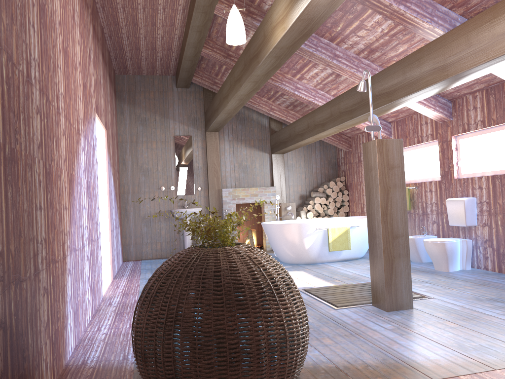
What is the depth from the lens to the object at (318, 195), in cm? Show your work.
Opposite edges: (310, 194), (326, 195)
Actual span across the line of sight ≈ 32.7 cm
Apparent span = √((326 - 310)² + (195 - 194)²) = 16 px
Focal length ≈ 440 px
Distance from the camera = focal length × actual span / apparent span = 440 × 32.7 / 16 = 899.3 cm
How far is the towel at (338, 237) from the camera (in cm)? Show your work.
Opposite edges: (339, 227), (339, 250)
Actual span across the line of sight ≈ 35.2 cm
Apparent span = 250 - 227 = 23 px
Distance from the camera = focal length × actual span / apparent span = 440 × 35.2 / 23 = 673.4 cm
